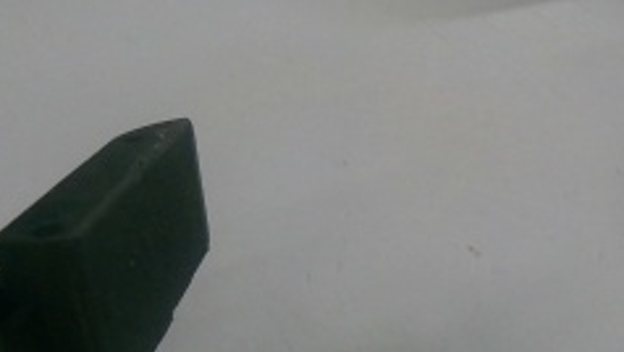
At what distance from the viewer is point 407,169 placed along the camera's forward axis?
0.657ft

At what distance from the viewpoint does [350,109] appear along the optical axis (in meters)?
0.223

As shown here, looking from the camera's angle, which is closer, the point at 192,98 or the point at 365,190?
the point at 365,190

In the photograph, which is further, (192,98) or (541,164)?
(192,98)

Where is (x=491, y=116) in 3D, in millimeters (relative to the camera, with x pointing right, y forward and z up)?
(72, 221, 24)

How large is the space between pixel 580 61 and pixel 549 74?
0.023m

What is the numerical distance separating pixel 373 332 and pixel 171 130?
0.086 m

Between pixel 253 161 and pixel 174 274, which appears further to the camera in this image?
pixel 253 161

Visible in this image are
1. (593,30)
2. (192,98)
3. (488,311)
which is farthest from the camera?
(593,30)

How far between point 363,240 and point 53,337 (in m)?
0.114

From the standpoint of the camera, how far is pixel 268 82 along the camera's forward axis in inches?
9.22

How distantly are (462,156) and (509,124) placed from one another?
2.9 cm

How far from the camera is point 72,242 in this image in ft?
0.231

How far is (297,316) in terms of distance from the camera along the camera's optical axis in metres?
0.159

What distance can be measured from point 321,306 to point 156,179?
0.084 m

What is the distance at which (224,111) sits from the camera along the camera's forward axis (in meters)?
0.221

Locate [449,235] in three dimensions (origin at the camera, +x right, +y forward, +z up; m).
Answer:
(0.045, 0.179, -0.019)

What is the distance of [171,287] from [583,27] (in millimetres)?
257

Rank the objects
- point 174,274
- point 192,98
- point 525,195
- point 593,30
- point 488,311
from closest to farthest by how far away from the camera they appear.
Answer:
point 174,274 < point 488,311 < point 525,195 < point 192,98 < point 593,30

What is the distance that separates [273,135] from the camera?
21.2 centimetres

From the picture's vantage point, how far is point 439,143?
0.690ft

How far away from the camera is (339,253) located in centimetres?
17.4

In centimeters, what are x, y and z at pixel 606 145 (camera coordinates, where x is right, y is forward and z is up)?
(11.6, 21.1, 1.2)
